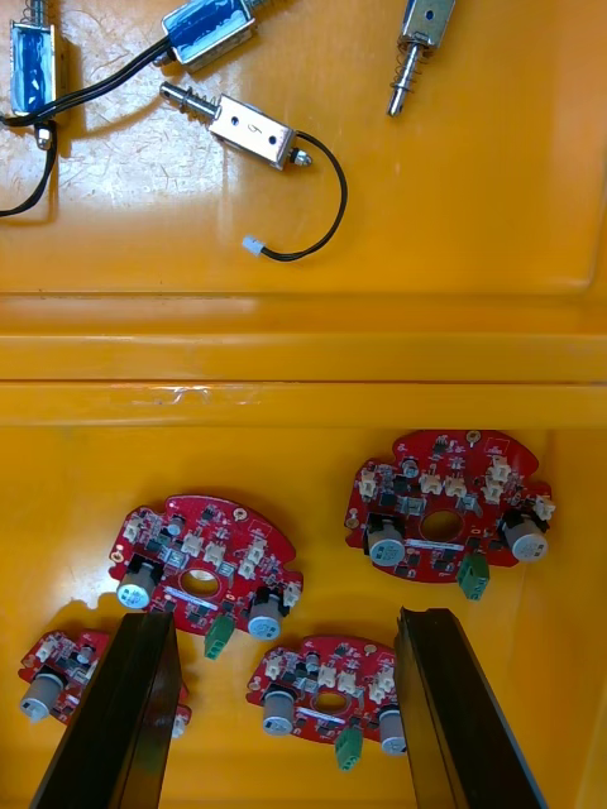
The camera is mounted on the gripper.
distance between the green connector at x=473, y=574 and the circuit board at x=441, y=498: 4 centimeters
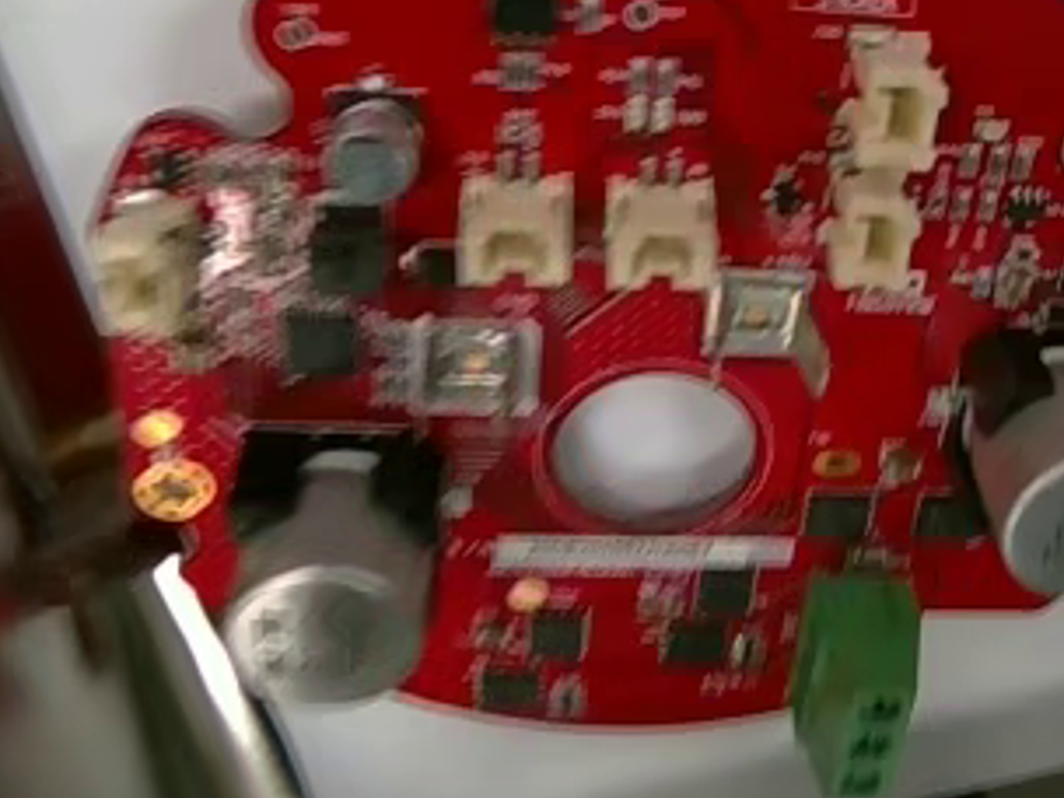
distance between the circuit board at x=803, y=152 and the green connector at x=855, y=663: 5 centimeters
